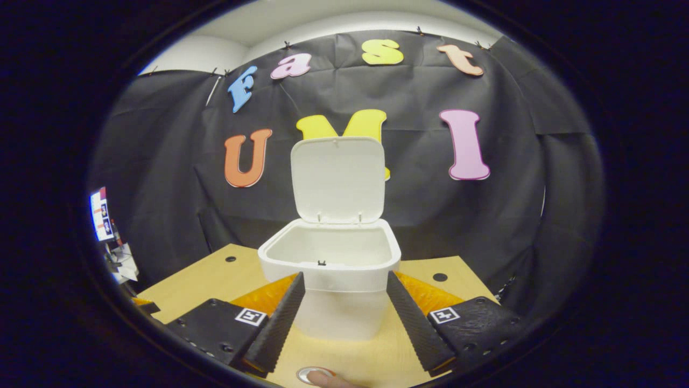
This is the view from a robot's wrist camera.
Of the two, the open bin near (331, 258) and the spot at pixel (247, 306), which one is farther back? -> the open bin near (331, 258)
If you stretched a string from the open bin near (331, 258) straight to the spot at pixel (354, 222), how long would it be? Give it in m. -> roughly 0.116 metres
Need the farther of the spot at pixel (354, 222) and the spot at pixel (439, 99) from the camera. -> the spot at pixel (439, 99)
